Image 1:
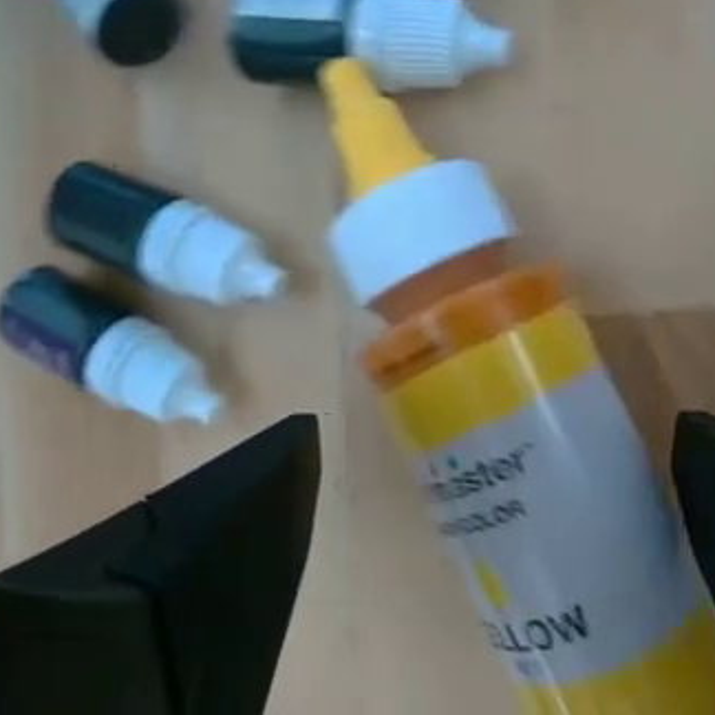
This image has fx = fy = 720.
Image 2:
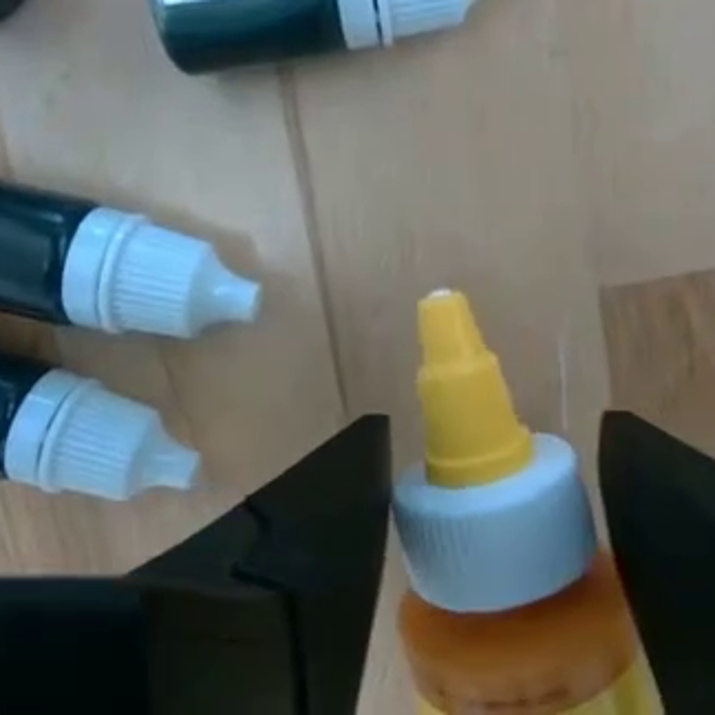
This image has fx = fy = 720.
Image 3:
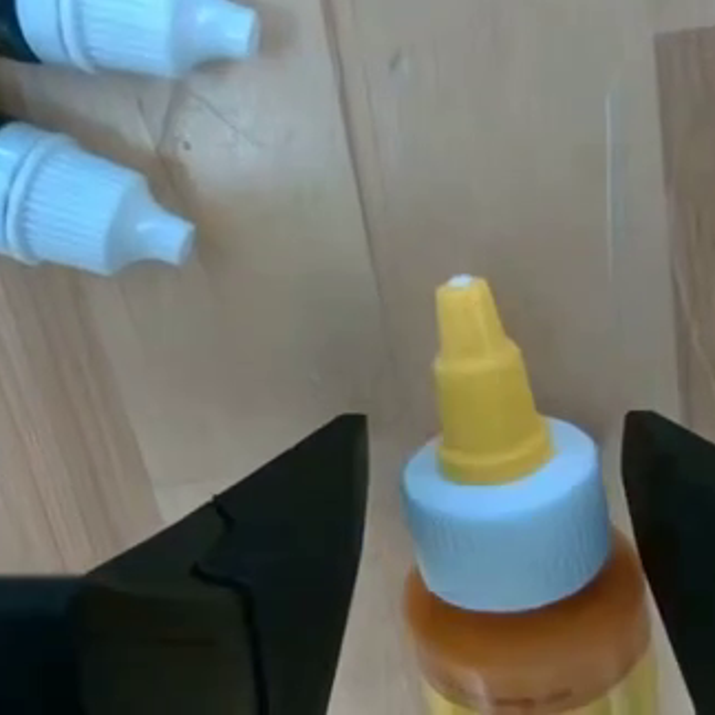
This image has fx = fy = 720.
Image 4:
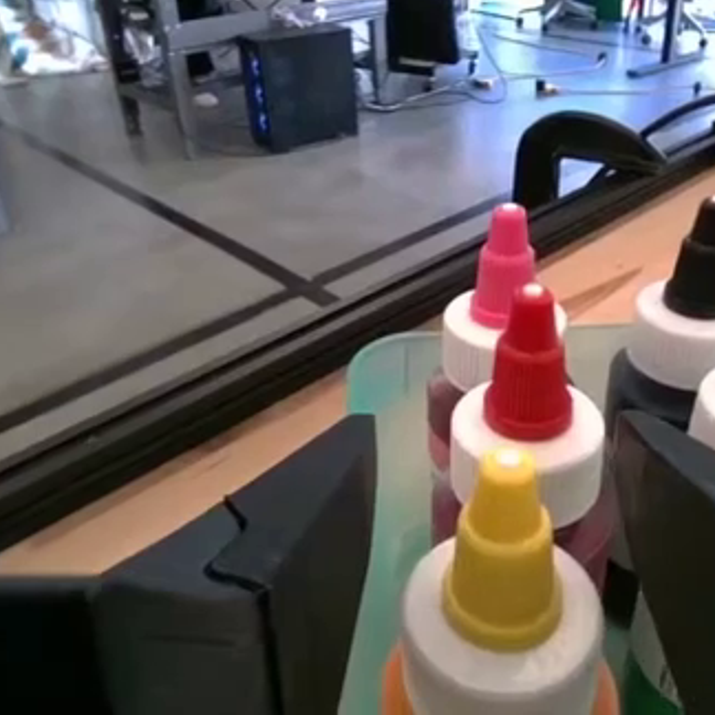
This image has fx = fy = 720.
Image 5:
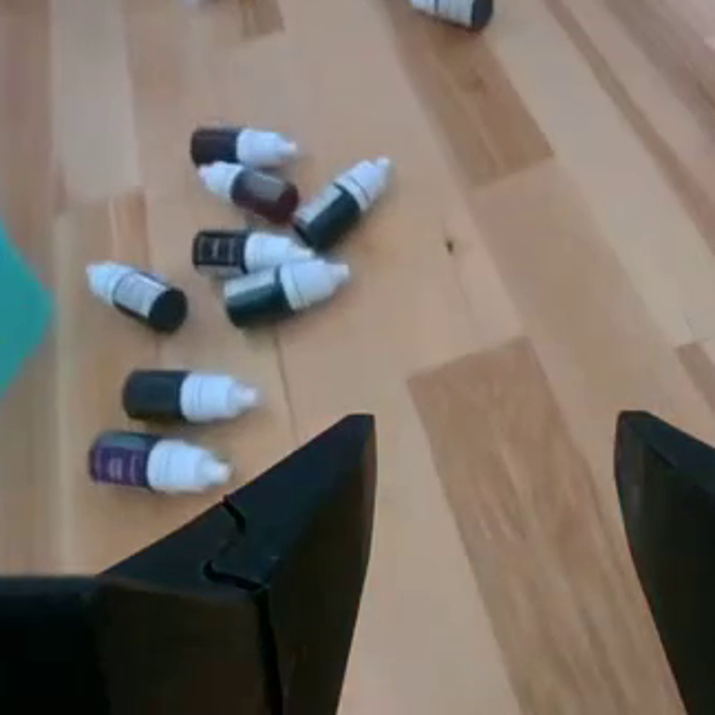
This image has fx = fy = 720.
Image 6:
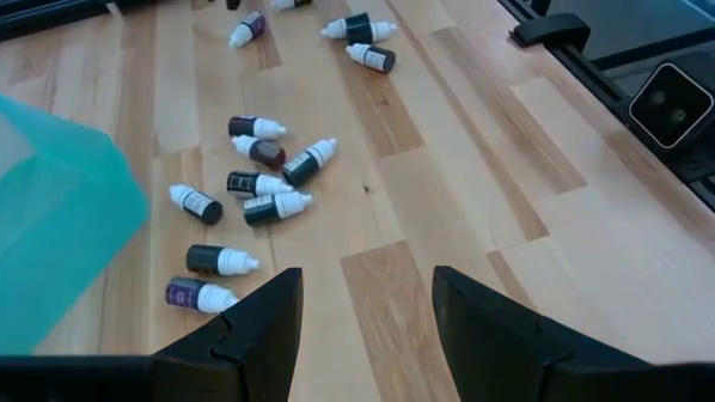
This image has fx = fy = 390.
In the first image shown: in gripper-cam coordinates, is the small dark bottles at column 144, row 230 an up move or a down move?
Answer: Up.
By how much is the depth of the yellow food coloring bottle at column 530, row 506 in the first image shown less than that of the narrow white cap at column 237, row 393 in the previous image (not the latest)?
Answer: 0.153 m.
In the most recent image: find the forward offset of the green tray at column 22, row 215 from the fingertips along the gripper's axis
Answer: ~0.203 m.
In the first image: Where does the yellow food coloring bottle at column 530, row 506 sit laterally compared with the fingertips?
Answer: Right 0.003 m.
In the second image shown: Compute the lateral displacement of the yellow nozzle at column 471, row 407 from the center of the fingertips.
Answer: Left 0.005 m.
